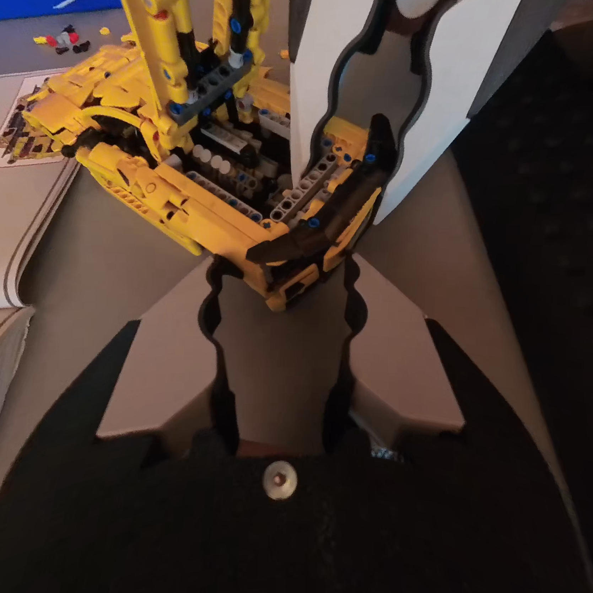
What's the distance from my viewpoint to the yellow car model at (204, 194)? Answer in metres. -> 0.145 metres
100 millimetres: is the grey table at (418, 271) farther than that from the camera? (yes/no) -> yes
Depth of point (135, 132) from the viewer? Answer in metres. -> 0.162 metres
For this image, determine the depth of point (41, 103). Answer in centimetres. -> 16.6 centimetres
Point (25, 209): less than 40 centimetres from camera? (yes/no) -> yes
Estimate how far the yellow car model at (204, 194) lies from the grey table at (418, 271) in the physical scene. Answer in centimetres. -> 13.3 centimetres
